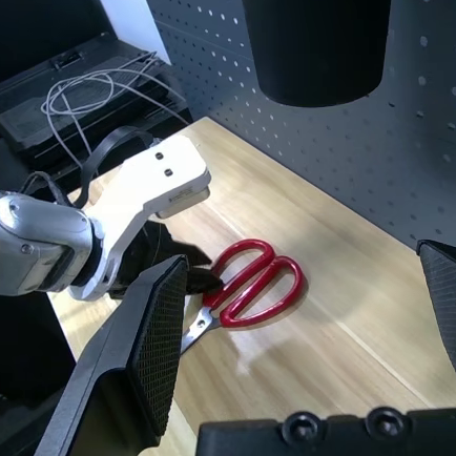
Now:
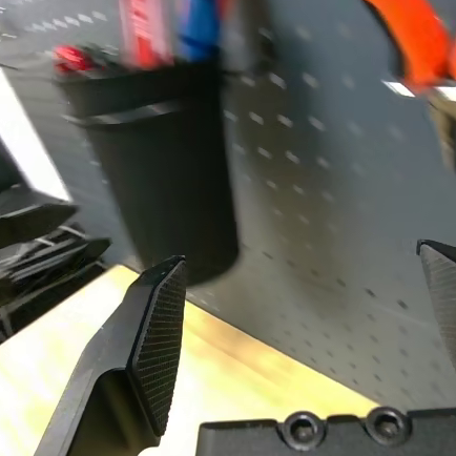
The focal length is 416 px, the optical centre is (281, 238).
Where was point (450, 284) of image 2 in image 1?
on the gripper
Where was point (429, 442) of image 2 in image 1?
on the gripper
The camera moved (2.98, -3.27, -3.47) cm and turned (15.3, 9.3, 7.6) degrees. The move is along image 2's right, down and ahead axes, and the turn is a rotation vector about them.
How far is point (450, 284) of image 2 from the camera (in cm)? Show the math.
In image 1: it moves with the camera, so can't triangulate
Depth by eye ~ 10.2 cm
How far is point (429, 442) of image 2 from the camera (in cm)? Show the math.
In image 1: it moves with the camera, so can't triangulate
Depth by eye ~ 5.7 cm
